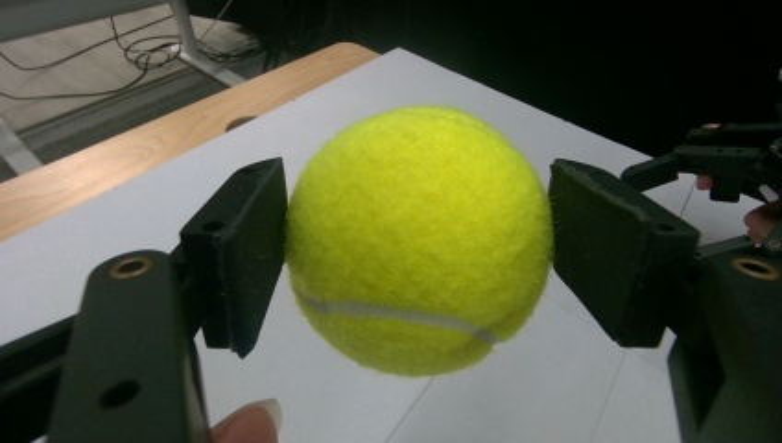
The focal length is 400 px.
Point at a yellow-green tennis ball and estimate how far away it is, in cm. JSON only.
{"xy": [419, 244], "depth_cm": 6.8}
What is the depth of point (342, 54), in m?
0.593
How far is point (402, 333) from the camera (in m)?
0.073
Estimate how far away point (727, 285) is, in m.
0.063
